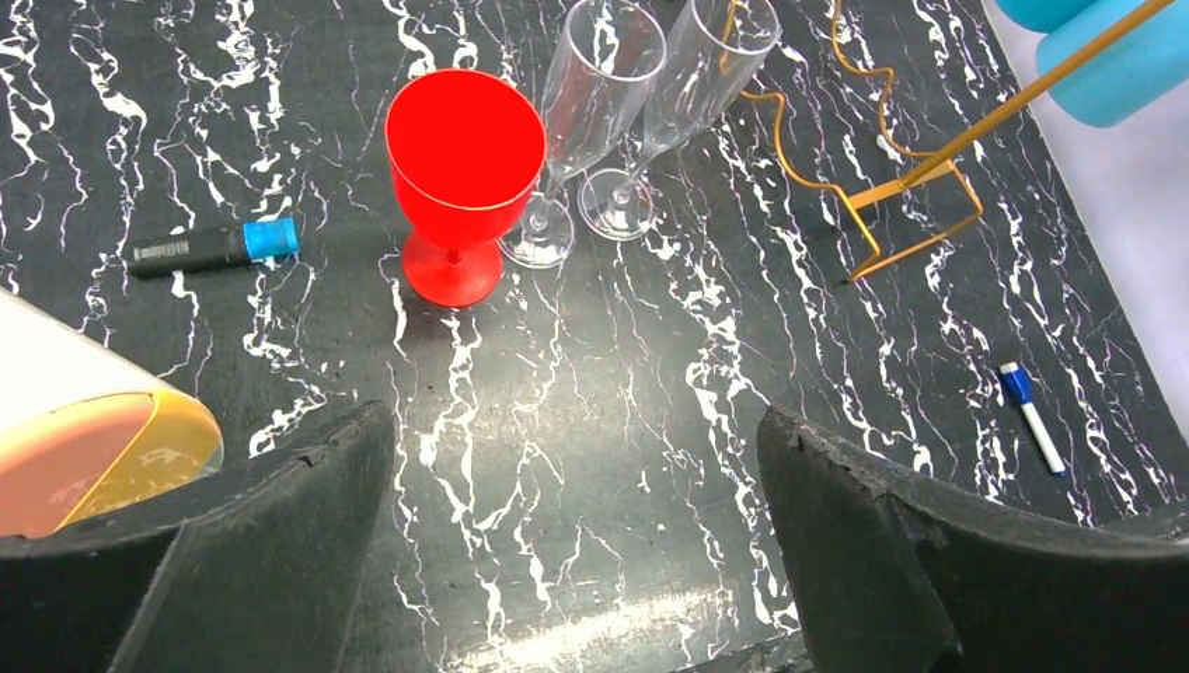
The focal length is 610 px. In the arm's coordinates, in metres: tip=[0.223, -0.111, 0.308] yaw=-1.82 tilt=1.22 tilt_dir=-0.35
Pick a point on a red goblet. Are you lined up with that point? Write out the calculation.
Red goblet: at (464, 129)
Going straight down, the gripper lands at: (461, 500)
Error right in the picture ≈ -0.024 m
Error up in the picture ≈ 0.201 m
Picture right, in the arm's axes = (cos(yaw), sin(yaw)) = (cos(-1.82), sin(-1.82)) = (-0.247, -0.969)
Picture up, in the arm's axes = (-sin(yaw), cos(yaw)) = (0.969, -0.247)
Move = error right * picture right + error up * picture up = -0.024 * (-0.247, -0.969) + 0.201 * (0.969, -0.247) = (0.201, -0.026) m
New position = tip + move = (0.223, -0.111) + (0.201, -0.026) = (0.424, -0.137) m
Length of the move = sqrt(0.201^2 + (-0.026)^2) = 0.203 m
Lined up (within 0.02 m)? 0.203 >= 0.02, so no
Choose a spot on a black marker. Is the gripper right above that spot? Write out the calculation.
Black marker: at (229, 246)
Going straight down, the gripper lands at: (461, 500)
Error right in the picture ≈ -0.170 m
Error up in the picture ≈ 0.162 m
Picture right, in the arm's axes = (cos(yaw), sin(yaw)) = (cos(-1.82), sin(-1.82)) = (-0.247, -0.969)
Picture up, in the arm's axes = (-sin(yaw), cos(yaw)) = (0.969, -0.247)
Move = error right * picture right + error up * picture up = -0.170 * (-0.247, -0.969) + 0.162 * (0.969, -0.247) = (0.199, 0.125) m
New position = tip + move = (0.223, -0.111) + (0.199, 0.125) = (0.422, 0.014) m
Length of the move = sqrt(0.199^2 + 0.125^2) = 0.235 m
Lined up (within 0.02 m)? 0.235 >= 0.02, so no
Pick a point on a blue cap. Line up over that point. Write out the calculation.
Blue cap: at (269, 237)
Going straight down, the gripper lands at: (461, 500)
Error right in the picture ≈ -0.146 m
Error up in the picture ≈ 0.171 m
Picture right, in the arm's axes = (cos(yaw), sin(yaw)) = (cos(-1.82), sin(-1.82)) = (-0.247, -0.969)
Picture up, in the arm's axes = (-sin(yaw), cos(yaw)) = (0.969, -0.247)
Move = error right * picture right + error up * picture up = -0.146 * (-0.247, -0.969) + 0.171 * (0.969, -0.247) = (0.202, 0.099) m
New position = tip + move = (0.223, -0.111) + (0.202, 0.099) = (0.425, -0.012) m
Length of the move = sqrt(0.202^2 + 0.099^2) = 0.225 m
Lined up to begin with (within 0.02 m)? 0.225 >= 0.02, so no
